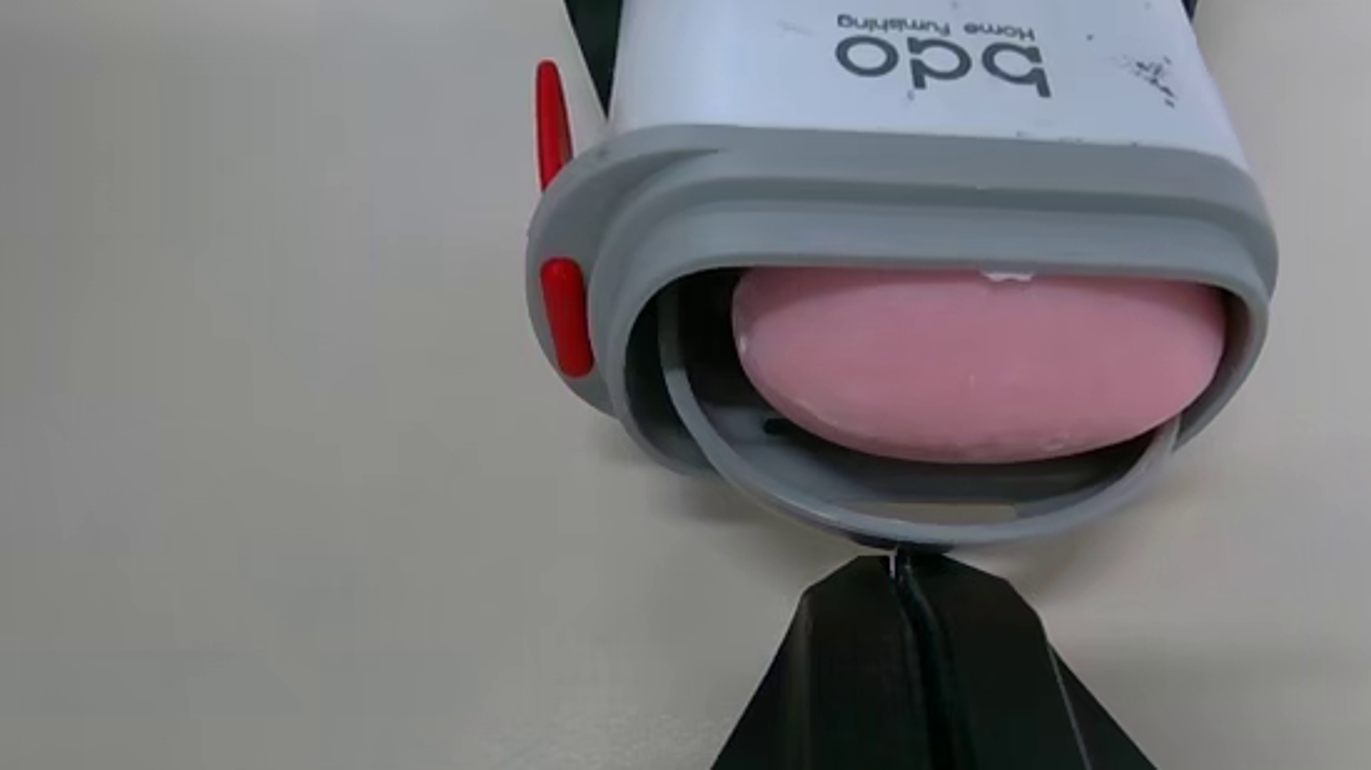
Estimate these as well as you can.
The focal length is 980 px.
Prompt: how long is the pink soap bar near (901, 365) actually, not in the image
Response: Probably 4 cm.

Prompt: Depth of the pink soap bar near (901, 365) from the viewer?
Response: Its depth is about 9 cm.

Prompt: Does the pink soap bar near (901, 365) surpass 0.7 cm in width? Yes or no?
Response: yes

